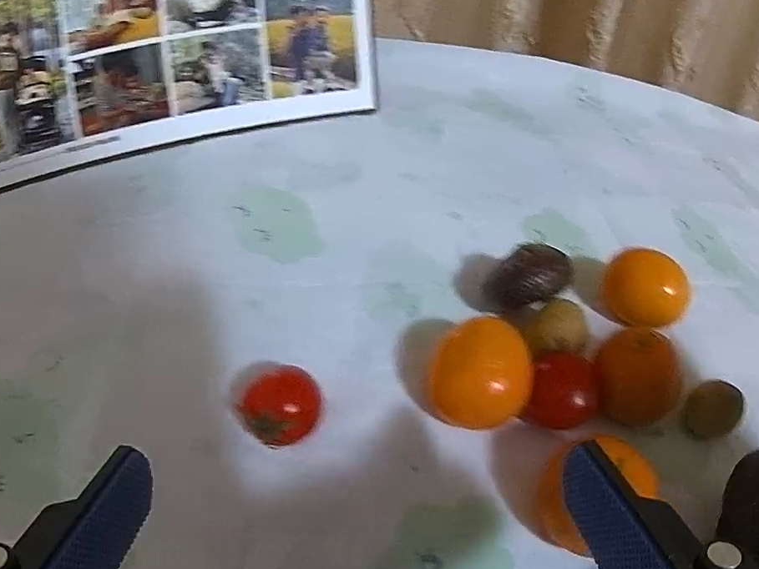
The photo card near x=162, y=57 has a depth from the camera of 28.4 centimeters.
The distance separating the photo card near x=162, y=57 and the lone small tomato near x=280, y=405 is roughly 24.8 centimeters.
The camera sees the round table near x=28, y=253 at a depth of 23.0 centimeters.
